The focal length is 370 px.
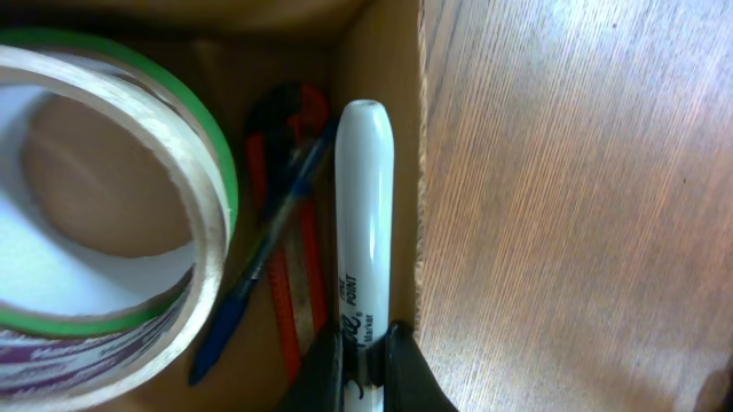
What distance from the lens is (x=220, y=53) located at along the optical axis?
0.496 ft

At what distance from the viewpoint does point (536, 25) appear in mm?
186

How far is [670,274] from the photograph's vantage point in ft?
0.844

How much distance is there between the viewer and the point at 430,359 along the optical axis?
21.9cm

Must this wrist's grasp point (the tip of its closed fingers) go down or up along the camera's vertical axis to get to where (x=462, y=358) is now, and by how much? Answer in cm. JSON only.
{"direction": "down", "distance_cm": 5.9}

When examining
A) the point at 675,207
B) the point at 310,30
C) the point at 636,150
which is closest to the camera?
the point at 310,30

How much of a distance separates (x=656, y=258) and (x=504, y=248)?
12.3cm

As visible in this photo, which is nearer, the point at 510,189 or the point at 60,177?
the point at 60,177

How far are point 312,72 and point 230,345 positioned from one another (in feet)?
0.446

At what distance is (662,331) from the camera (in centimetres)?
27.0

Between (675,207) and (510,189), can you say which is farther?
(675,207)

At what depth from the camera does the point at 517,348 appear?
23.6 cm

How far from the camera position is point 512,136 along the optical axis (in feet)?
0.649

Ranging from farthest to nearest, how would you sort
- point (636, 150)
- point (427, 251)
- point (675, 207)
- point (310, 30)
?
1. point (675, 207)
2. point (636, 150)
3. point (427, 251)
4. point (310, 30)

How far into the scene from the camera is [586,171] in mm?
216

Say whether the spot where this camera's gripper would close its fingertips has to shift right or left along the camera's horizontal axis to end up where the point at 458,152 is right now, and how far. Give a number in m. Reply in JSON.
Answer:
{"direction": "right", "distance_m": 0.048}

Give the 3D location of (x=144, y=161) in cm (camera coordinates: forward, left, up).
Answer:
(15.4, 9.3, 1.9)

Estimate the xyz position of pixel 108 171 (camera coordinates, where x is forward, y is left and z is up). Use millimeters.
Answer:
(151, 106, 15)

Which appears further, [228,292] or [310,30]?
[228,292]

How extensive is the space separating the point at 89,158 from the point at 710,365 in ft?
1.439

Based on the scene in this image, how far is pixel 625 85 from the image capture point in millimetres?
209

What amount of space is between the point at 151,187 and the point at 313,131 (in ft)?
0.238

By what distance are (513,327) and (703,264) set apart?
6.21 inches

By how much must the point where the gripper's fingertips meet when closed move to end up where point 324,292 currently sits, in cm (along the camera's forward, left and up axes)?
(9.1, 2.0, -0.9)

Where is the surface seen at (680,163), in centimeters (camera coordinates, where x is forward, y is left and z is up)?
(23.5, -20.0, 2.8)

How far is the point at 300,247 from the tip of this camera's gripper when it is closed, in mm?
90

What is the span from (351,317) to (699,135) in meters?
0.270
